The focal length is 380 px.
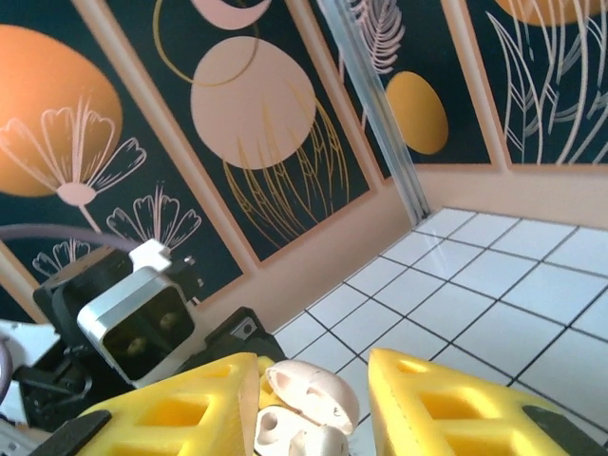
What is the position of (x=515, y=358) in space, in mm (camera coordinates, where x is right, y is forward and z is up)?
(257, 452, -154)

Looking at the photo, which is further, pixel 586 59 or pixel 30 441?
pixel 586 59

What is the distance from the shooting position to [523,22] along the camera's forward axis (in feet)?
1.637

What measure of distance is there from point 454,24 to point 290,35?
0.318 metres

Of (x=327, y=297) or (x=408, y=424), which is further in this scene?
(x=327, y=297)

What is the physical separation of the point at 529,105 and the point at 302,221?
1.525 feet

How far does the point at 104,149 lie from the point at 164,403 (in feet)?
2.263

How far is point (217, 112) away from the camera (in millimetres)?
719

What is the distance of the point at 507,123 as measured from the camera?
1.983ft

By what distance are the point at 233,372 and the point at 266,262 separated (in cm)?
73.2

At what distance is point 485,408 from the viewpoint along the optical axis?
63 millimetres

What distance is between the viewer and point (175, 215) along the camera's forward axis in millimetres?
718

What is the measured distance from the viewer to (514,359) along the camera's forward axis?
0.452 meters

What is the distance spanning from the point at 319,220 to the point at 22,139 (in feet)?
1.843

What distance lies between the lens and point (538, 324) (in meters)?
0.478

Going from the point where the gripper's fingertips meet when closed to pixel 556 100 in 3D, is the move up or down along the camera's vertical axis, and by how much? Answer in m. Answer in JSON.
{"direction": "up", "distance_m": 0.219}

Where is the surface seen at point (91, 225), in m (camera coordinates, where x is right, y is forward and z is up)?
(-0.378, 0.665, 0.011)

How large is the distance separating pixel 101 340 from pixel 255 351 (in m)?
0.081

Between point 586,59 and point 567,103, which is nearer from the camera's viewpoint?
point 586,59

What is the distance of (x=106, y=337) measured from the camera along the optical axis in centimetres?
16.0

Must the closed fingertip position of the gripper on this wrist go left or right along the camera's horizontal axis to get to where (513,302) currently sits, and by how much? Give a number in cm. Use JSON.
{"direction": "right", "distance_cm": 29.6}

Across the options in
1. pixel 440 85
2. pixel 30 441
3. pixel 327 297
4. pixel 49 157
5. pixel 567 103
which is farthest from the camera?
pixel 327 297

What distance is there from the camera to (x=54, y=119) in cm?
61.6

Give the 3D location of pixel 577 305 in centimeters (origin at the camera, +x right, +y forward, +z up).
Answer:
(35.0, 47.5, -9.4)

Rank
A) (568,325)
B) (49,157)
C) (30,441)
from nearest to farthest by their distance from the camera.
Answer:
1. (30,441)
2. (568,325)
3. (49,157)

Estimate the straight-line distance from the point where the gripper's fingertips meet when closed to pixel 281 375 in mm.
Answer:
77

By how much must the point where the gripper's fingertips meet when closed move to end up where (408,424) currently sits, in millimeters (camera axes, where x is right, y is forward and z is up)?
(15, -34, 4)
